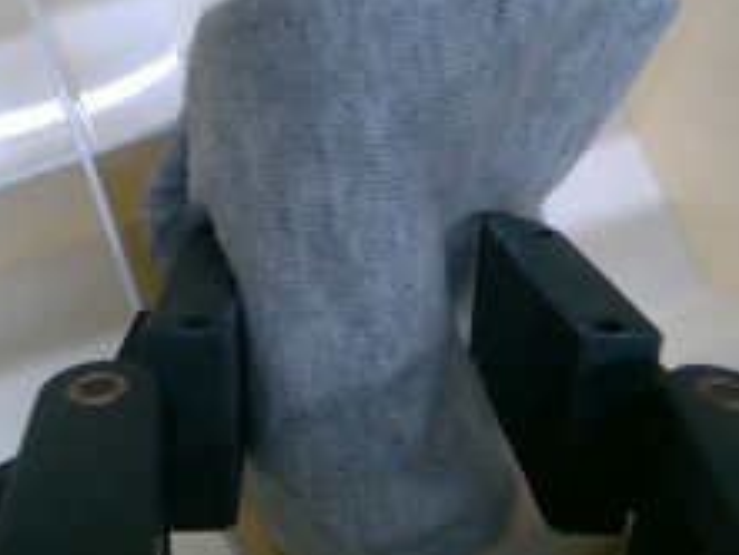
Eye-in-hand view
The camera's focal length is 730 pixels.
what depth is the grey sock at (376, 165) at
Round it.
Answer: 8 cm.
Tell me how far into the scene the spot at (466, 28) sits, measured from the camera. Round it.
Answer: 7 cm.
